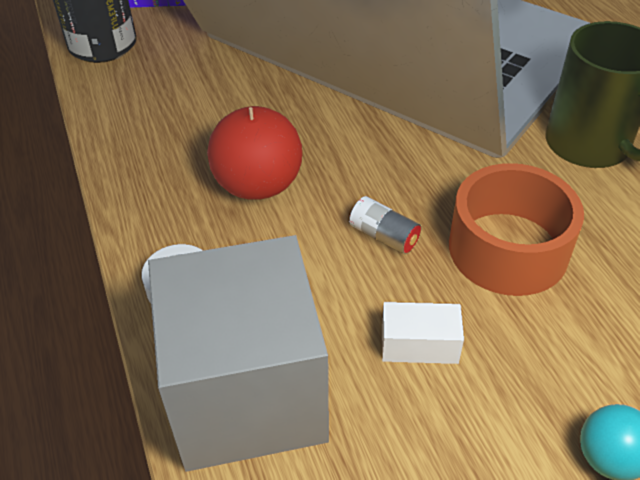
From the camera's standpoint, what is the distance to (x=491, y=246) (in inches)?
20.74

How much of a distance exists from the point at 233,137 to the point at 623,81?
0.30m

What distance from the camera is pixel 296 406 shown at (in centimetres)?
43.7

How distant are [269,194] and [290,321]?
7.81 inches

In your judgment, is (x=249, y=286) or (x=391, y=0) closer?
(x=249, y=286)

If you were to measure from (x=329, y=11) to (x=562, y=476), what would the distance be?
0.38 metres

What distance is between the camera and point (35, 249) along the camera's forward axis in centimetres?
154.2

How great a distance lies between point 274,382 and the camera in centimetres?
41.3

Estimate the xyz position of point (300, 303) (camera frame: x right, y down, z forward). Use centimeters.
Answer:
(-1.1, 3.6, 42.8)

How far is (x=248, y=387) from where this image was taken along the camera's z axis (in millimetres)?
412

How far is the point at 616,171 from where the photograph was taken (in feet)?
2.11

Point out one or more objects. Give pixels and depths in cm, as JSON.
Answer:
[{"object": "battery", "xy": [385, 225], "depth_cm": 57.3}, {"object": "laptop", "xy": [413, 56], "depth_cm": 58.1}]

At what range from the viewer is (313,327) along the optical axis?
1.369 feet

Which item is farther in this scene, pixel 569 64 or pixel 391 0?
pixel 569 64

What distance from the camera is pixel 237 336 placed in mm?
414

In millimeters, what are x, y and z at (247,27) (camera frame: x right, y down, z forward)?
(-68, -199, 712)

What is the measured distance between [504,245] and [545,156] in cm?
16.8

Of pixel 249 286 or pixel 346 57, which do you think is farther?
pixel 346 57
